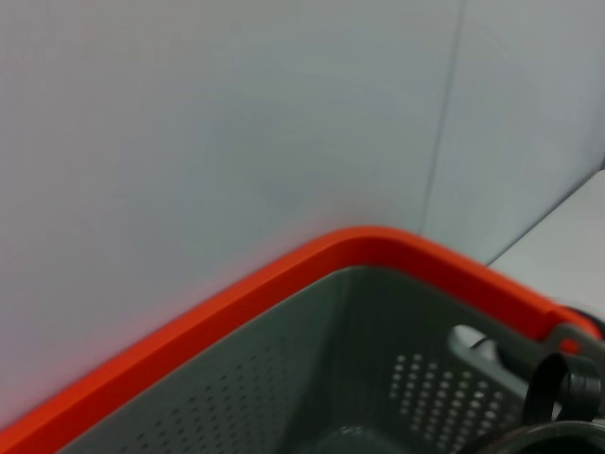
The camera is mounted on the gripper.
**Camera-to-point at (x=113, y=270) range (cm)? Round it. Return JSON.**
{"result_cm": 23}

**Camera-to-point at (x=568, y=136) range (cm)? Round it. Return JSON.**
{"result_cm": 55}

**Camera-to-point at (x=575, y=47) range (cm)? Round it. Return JSON.**
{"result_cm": 46}

**Camera-to-point at (x=597, y=279) range (cm)? Round it. Return JSON.**
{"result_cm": 56}

**Camera-to-point at (x=362, y=296) range (cm)? Round it. Return JSON.**
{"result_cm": 34}

**Camera-to-point at (x=515, y=288) range (cm)? Round it. Return JSON.**
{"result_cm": 29}

**how far is the point at (x=597, y=279) from the point at (x=113, y=270) in real life
Report lengths in cm. Round it. Return JSON.**
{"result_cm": 49}

**how far away is the point at (x=362, y=296) from the point at (x=515, y=288)
Report lengths in cm. Round it. Return JSON.**
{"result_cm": 9}

